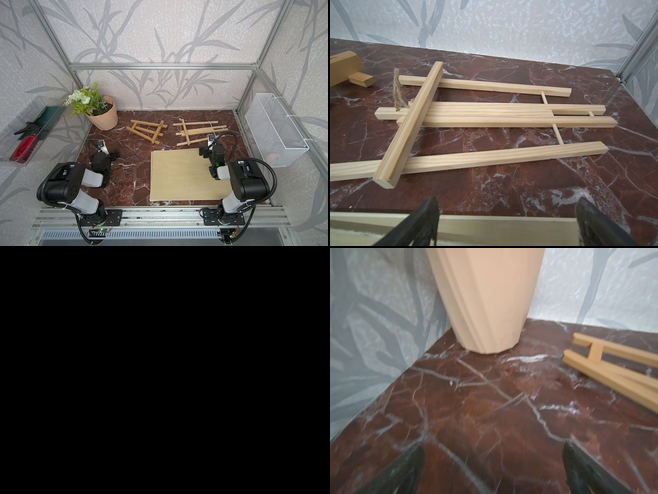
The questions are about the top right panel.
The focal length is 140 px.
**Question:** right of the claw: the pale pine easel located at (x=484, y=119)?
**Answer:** no

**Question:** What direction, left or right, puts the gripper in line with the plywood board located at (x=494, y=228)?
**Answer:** left

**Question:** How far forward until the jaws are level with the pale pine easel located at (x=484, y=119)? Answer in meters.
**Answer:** 0.133 meters

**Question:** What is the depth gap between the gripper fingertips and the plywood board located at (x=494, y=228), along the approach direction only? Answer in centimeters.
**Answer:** 1.7 centimeters

